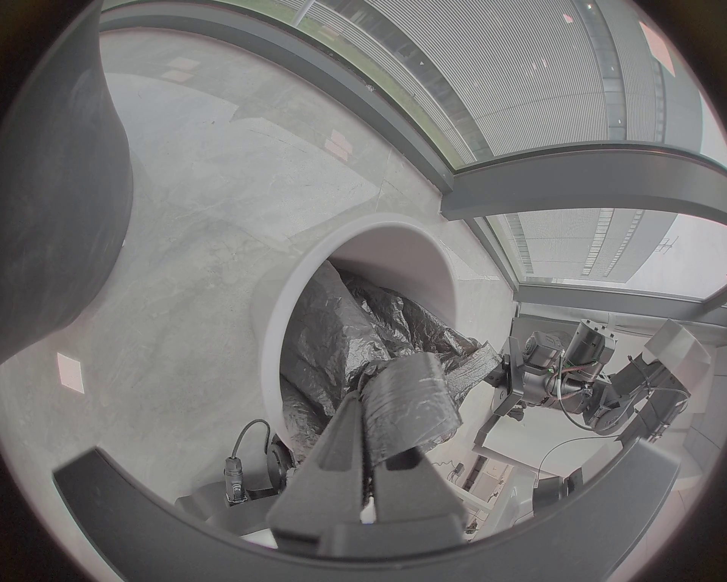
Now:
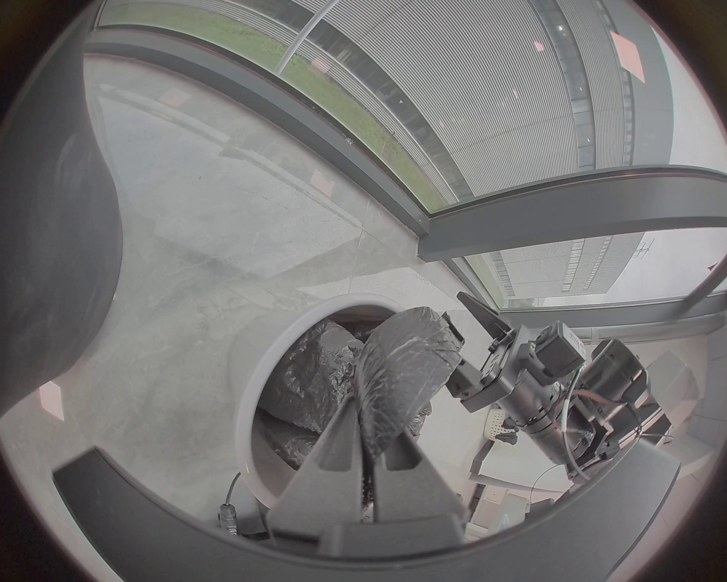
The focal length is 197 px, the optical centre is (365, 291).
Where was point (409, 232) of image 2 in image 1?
[432, 187]
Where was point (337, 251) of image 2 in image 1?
[357, 199]
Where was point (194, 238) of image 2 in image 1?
[207, 180]
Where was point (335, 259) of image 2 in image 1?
[354, 207]
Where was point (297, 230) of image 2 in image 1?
[315, 174]
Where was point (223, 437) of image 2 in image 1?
[233, 387]
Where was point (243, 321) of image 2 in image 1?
[257, 264]
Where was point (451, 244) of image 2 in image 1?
[475, 201]
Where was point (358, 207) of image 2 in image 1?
[379, 156]
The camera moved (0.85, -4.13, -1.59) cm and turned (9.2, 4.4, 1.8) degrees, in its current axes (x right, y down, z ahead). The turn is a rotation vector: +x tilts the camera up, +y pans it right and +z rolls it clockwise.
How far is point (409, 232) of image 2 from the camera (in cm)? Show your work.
Match in image 1: (432, 187)
Lens distortion: too large to triangulate
Depth ≈ 65.4 cm
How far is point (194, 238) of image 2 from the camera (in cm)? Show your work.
Match in image 1: (207, 180)
Lens distortion: too large to triangulate
Depth ≈ 24.5 cm
